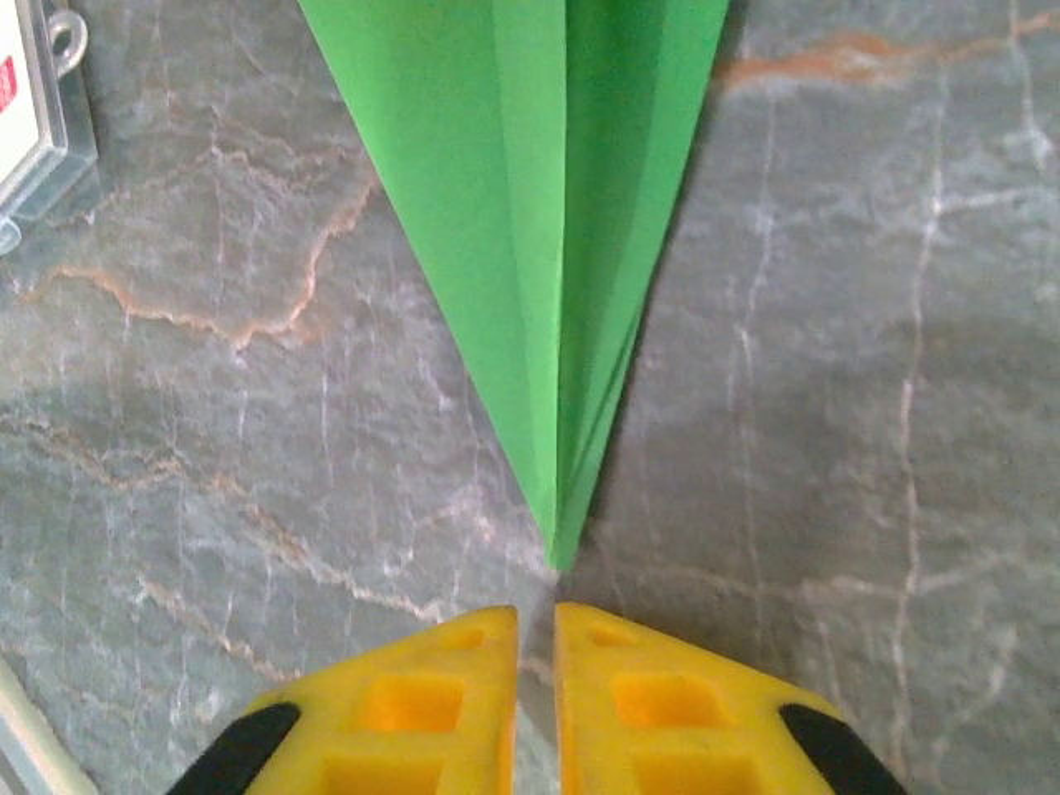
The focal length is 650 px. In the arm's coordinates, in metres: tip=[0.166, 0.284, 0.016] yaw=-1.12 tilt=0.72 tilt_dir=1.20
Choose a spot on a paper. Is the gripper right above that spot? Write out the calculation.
Paper: pixel (527, 128)
Going straight down, the gripper lands at: (549, 629)
Offset right in the picture ≈ -0.003 m
Offset up in the picture ≈ 0.076 m
Picture right, in the arm's axes = (cos(yaw), sin(yaw)) = (cos(-1.12), sin(-1.12)) = (0.436, -0.900)
Picture up, in the arm's axes = (-sin(yaw), cos(yaw)) = (0.900, 0.436)
Move = offset right * picture right + offset up * picture up = -0.003 * (0.436, -0.900) + 0.076 * (0.900, 0.436) = (0.067, 0.036) m
Target = tip + move = (0.166, 0.284) + (0.067, 0.036) = (0.233, 0.320) m
Length of the move = sqrt(0.067^2 + 0.036^2) = 0.076 m
Lined up (within 0.02 m)? 0.076 >= 0.02, so no
